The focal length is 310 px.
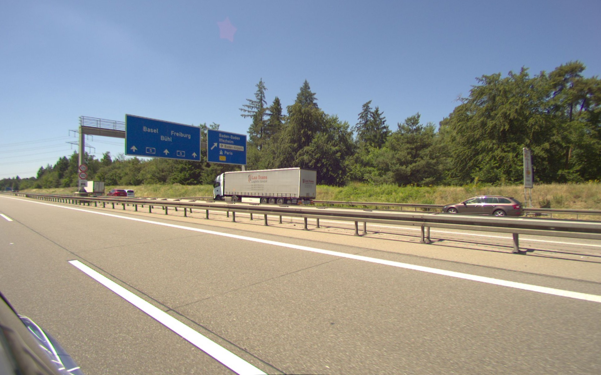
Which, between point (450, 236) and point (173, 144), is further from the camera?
point (173, 144)

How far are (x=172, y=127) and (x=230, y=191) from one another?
417 inches

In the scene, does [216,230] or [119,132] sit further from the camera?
[119,132]

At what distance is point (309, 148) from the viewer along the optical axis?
57.8m

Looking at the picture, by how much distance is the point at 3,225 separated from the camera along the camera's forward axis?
1314 cm

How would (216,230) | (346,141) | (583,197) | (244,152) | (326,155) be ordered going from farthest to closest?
(346,141), (326,155), (244,152), (583,197), (216,230)

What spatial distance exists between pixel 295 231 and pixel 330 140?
51769mm

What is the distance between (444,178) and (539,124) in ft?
36.1

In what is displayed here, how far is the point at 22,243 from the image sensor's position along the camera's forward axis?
27.8ft

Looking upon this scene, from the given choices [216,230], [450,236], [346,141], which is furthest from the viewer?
[346,141]

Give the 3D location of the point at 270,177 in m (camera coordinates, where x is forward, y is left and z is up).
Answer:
(34.44, 2.83, 0.95)

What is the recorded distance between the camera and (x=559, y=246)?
7.46 meters

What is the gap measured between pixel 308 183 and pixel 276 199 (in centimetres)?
504

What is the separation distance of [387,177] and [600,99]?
90.0 ft

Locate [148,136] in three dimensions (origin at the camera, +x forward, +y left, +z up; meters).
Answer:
(36.76, 17.39, 5.71)

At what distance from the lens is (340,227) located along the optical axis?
11557mm

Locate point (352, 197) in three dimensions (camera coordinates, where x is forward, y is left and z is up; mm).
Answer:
(34425, -6221, -1237)

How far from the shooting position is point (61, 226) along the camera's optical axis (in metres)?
12.4

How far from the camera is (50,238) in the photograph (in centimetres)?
923

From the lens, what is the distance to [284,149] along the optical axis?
57.6 metres

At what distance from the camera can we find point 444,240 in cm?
839

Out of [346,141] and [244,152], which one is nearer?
[244,152]

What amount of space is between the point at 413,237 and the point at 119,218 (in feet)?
46.0
